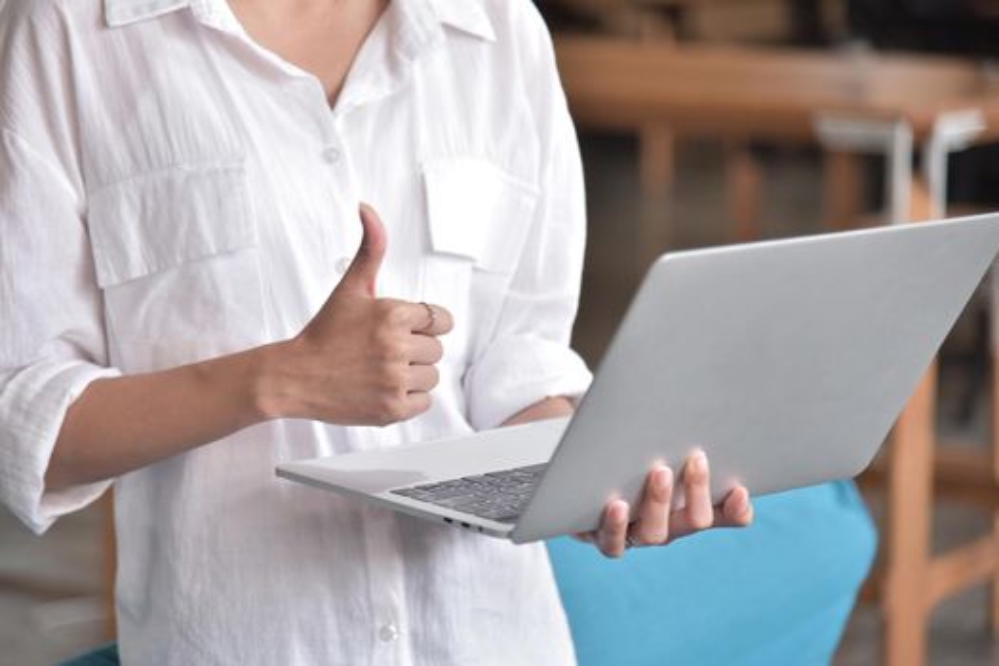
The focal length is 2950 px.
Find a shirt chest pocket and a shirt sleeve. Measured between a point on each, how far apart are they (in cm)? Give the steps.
Shirt chest pocket: pixel (474, 244), depth: about 238.1 cm
Shirt sleeve: pixel (541, 271), depth: about 245.6 cm
Gap across the image: about 5.8 cm
Depth gap = 245.6 - 238.1 = 7.5 cm
Total distance = sqrt(gap across the image^2 + depth gap^2) = sqrt(5.8^2 + 7.5^2) = 9.5 cm
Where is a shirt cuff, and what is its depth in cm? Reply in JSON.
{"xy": [522, 377], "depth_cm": 240.8}
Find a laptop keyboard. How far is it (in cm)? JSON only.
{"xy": [482, 493], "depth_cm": 220.5}
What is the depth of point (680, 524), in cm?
220.8
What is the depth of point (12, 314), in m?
2.225
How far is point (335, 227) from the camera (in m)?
2.307
